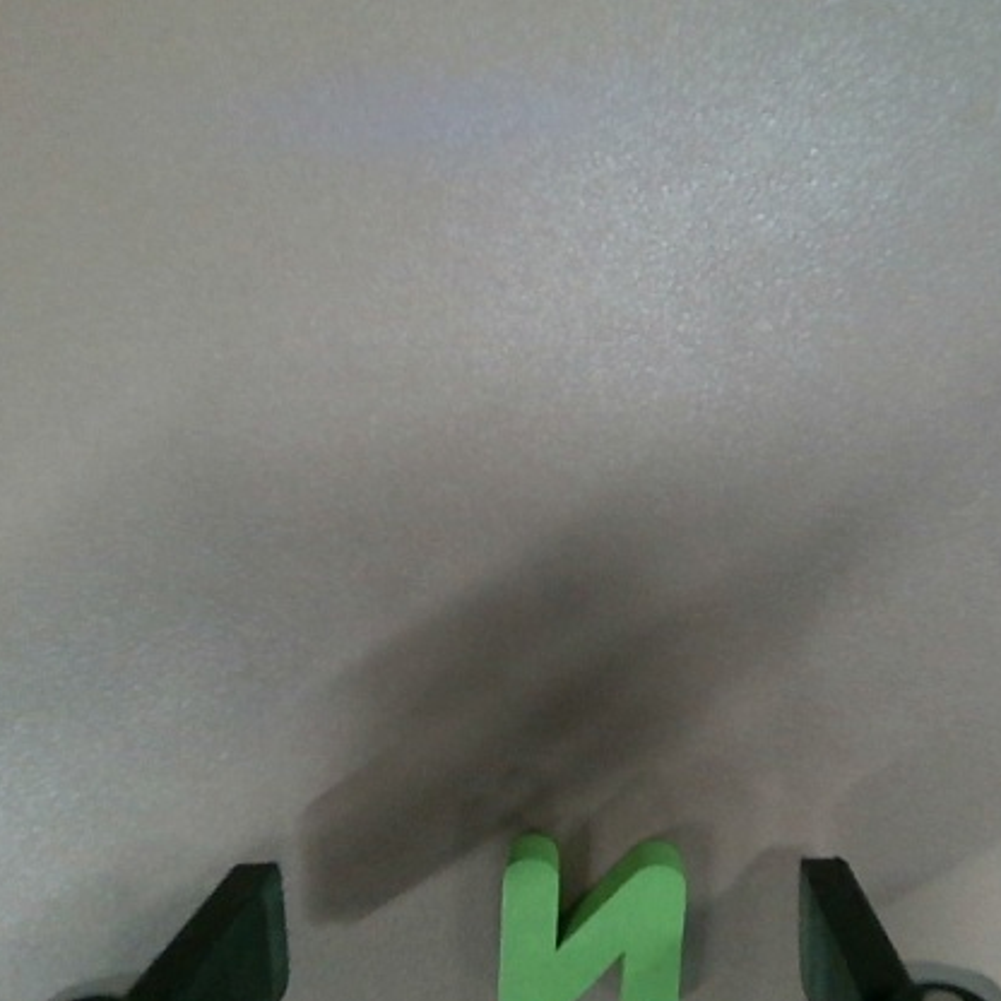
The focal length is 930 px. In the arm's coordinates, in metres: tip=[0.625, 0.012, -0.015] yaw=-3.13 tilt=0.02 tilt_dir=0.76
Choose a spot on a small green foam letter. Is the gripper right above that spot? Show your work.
Small green foam letter: pixel (629, 922)
Going straight down, the gripper lands at: (542, 879)
Gap right in the image ≈ 0.015 m
Gap up in the image ≈ 0.000 m
Image right, in the arm's axes = (cos(yaw), sin(yaw)) = (cos(-3.13), sin(-3.13)) = (-1.000, -0.012)
Image up, in the arm's axes = (-sin(yaw), cos(yaw)) = (0.012, -1.000)
Move = gap right × image right + gap up × image up = 0.015 × (-1.000, -0.012) + 0.000 × (0.012, -1.000) = (-0.015, 0.000) m
Target = tip + move = (0.625, 0.012) + (-0.015, 0.000) = (0.610, 0.012) m
Distance to move = √((-0.015)² + 0.000²) = 0.015 m
Lined up (within 0.02 m)? 0.015 < 0.02, so yes
